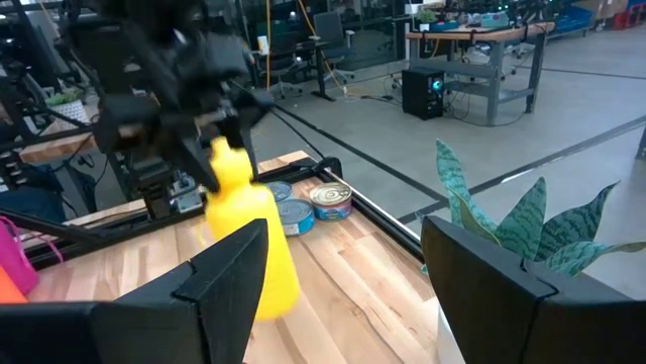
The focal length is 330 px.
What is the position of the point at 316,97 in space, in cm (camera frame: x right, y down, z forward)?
(-8.3, -129.1, 517.3)

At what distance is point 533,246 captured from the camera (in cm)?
29.0

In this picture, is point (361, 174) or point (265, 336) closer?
point (265, 336)

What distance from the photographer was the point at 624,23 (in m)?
5.786

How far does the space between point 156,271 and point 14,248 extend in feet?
0.779

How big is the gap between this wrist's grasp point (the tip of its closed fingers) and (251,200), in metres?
0.229

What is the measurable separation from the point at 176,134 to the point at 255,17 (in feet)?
14.553

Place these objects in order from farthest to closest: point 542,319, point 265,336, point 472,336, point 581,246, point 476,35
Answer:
point 476,35, point 265,336, point 581,246, point 472,336, point 542,319

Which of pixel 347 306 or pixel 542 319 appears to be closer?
pixel 542 319

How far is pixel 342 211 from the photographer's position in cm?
64.8

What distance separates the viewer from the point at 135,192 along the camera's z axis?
674 mm

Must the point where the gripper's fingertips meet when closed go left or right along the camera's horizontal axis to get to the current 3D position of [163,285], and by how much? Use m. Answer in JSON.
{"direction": "left", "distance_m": 0.041}

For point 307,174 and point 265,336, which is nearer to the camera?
point 265,336

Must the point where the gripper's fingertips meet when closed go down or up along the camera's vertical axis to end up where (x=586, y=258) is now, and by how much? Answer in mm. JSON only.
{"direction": "down", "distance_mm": 35}

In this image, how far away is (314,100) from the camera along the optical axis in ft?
16.502

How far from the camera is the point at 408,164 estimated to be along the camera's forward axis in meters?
2.764

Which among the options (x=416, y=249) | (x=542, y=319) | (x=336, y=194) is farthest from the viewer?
(x=336, y=194)

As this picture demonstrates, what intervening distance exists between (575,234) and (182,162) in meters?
0.361

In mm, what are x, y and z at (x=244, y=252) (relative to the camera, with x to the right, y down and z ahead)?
(-19, 18, 81)

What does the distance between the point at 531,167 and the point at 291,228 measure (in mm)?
2452

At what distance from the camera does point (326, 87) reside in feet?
17.985

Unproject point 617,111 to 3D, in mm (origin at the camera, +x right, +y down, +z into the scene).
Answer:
(2849, -656, 3138)

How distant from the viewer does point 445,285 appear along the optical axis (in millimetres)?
91

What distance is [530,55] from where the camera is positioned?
14.633 ft

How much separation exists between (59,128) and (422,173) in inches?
91.11

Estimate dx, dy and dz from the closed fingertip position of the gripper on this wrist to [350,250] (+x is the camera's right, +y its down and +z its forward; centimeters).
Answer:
(4.0, 10.3, 46.2)

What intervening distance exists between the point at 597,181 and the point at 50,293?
9.240ft
